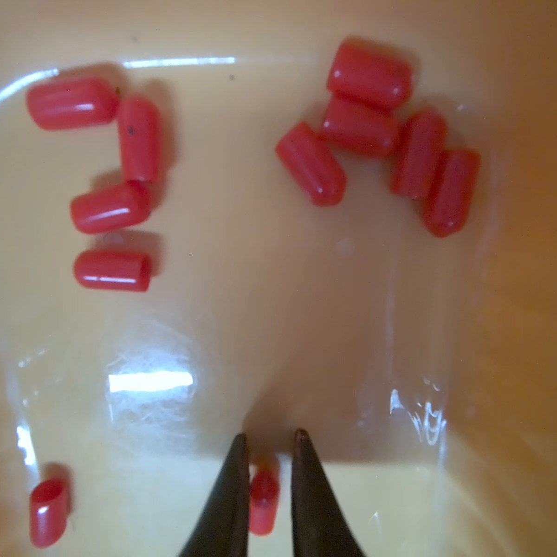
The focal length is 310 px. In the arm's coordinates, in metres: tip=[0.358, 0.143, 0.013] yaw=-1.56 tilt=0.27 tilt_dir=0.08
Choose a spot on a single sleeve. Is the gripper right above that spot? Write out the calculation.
Single sleeve: at (263, 501)
Where the gripper would land: (272, 446)
Offset right in the image ≈ -0.003 m
Offset up in the image ≈ -0.015 m
Image right, in the arm's axes = (cos(yaw), sin(yaw)) = (cos(-1.56), sin(-1.56)) = (0.011, -1.000)
Image up, in the arm's axes = (-sin(yaw), cos(yaw)) = (1.000, 0.011)
Move = offset right × image right + offset up × image up = -0.003 × (0.011, -1.000) + (-0.015) × (1.000, 0.011) = (-0.015, 0.003) m
Target = tip + move = (0.358, 0.143) + (-0.015, 0.003) = (0.343, 0.146) m
Distance to move = √((-0.015)² + 0.003²) = 0.015 m
Lined up (within 0.02 m)? 0.015 < 0.02, so yes
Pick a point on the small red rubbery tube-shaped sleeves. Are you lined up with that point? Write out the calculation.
Small red rubbery tube-shaped sleeves: at (363, 125)
Where the gripper would land: (272, 446)
Offset right in the image ≈ 0.020 m
Offset up in the image ≈ 0.086 m
Image right, in the arm's axes = (cos(yaw), sin(yaw)) = (cos(-1.56), sin(-1.56)) = (0.011, -1.000)
Image up, in the arm's axes = (-sin(yaw), cos(yaw)) = (1.000, 0.011)
Move = offset right × image right + offset up × image up = 0.020 × (0.011, -1.000) + 0.086 × (1.000, 0.011) = (0.086, -0.019) m
Target = tip + move = (0.358, 0.143) + (0.086, -0.019) = (0.444, 0.124) m
Distance to move = √(0.086² + (-0.019)²) = 0.088 m
Lined up (within 0.02 m)? 0.088 ≥ 0.02, so no
